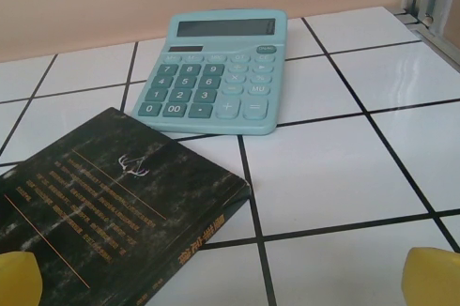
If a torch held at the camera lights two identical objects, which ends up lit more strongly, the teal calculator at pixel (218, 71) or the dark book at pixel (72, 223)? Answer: the dark book
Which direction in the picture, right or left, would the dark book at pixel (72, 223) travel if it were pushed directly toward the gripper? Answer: right
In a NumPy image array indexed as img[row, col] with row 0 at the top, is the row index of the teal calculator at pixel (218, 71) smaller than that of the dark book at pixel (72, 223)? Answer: yes
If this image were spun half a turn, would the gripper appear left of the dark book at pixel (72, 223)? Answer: yes
